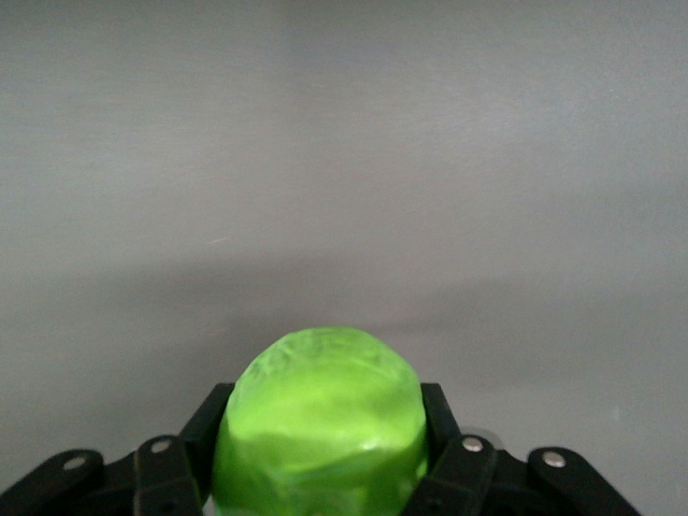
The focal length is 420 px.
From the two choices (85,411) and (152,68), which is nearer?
(152,68)

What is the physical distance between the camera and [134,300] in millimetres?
276

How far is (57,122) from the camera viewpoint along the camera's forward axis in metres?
0.254

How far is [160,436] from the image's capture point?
4.63 inches

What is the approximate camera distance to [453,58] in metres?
0.248

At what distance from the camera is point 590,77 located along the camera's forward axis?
251mm

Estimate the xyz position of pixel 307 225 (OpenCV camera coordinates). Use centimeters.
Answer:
(-2.5, -2.2, 26.7)

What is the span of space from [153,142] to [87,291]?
0.359 feet

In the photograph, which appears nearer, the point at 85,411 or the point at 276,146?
the point at 276,146

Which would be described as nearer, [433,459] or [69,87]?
[433,459]

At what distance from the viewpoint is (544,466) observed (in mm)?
100

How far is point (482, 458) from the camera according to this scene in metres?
0.105

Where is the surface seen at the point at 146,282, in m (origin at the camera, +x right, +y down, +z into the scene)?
(-0.132, 0.015, 0.274)

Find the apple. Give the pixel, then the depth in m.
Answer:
(319, 414), 0.121 m

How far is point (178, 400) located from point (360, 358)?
0.203m

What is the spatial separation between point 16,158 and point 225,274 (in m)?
0.147

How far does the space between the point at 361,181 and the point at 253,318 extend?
116mm

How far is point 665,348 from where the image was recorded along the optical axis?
286 mm
